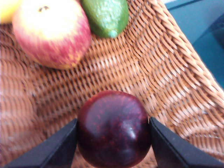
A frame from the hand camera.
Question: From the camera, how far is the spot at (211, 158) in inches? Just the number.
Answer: 2.8

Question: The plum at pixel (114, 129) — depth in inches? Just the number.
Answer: 4.0

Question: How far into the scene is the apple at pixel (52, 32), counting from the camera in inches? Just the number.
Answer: 5.2

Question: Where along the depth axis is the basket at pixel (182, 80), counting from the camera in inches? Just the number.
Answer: 6.1

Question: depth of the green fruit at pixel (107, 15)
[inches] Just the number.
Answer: 6.5

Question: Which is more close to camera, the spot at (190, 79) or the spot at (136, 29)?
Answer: spot at (190, 79)

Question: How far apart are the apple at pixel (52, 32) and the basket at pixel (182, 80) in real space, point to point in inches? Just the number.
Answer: 4.9

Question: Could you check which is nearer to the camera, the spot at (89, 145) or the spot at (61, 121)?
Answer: spot at (89, 145)

